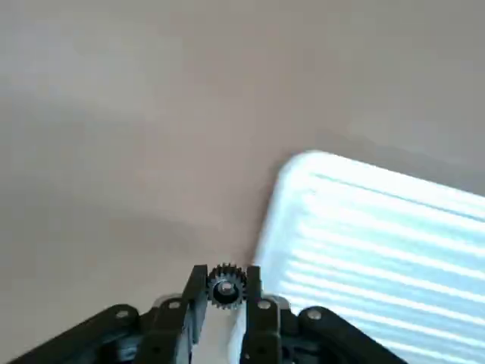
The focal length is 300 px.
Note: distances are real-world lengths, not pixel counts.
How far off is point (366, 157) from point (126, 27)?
21.1 cm

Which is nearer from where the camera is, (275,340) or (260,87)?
(275,340)

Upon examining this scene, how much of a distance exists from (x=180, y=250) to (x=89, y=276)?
79mm

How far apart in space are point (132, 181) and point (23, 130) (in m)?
0.090

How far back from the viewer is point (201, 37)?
0.722ft

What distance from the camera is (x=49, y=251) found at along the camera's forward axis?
0.778 ft

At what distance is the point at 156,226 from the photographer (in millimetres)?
238

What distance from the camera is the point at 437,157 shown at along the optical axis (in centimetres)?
24.0

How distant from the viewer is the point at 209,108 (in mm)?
227

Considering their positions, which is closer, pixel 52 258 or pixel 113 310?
pixel 113 310

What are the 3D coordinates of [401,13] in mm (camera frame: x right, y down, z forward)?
(121, -133, 224)

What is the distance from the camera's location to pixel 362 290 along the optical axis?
250 mm

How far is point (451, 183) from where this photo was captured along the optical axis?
0.244 meters

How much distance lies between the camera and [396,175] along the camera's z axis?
231mm

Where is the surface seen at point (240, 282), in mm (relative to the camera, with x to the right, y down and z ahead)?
(-2, 48, 147)

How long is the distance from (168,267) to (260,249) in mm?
78

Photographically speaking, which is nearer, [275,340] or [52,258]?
[275,340]
